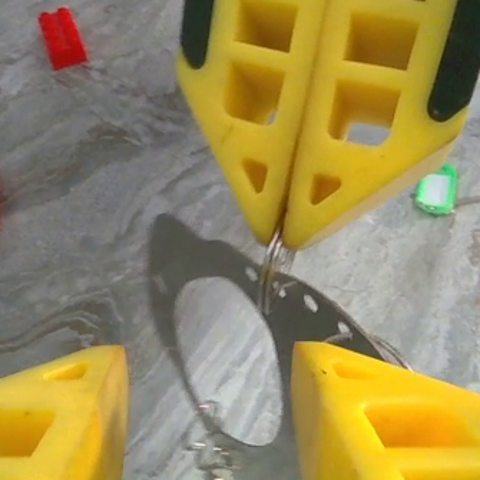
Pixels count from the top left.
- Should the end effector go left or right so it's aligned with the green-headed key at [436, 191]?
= right
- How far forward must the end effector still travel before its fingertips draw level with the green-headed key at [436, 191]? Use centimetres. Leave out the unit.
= 25.2
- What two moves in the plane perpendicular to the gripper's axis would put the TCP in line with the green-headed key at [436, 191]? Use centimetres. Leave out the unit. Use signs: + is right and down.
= 14.9, 10.0
